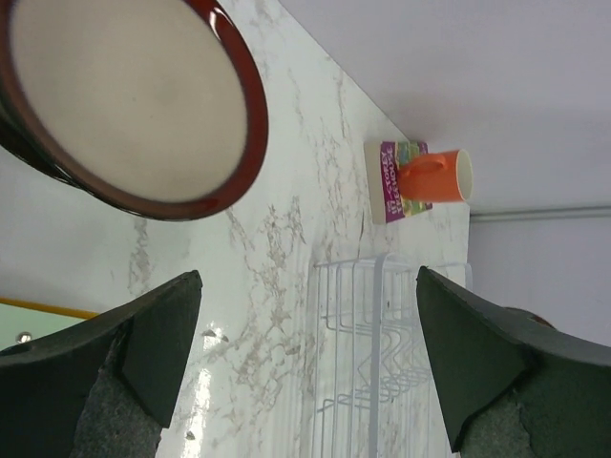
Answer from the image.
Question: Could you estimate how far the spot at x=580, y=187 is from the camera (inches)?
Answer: 31.9

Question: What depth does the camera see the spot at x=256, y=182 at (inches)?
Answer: 16.3

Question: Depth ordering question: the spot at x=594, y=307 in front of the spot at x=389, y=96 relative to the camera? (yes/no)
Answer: no

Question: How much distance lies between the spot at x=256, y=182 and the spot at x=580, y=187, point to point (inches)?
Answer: 30.1

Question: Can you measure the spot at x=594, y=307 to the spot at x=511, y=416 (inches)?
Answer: 38.5

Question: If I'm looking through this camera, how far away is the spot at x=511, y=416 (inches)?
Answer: 3.1

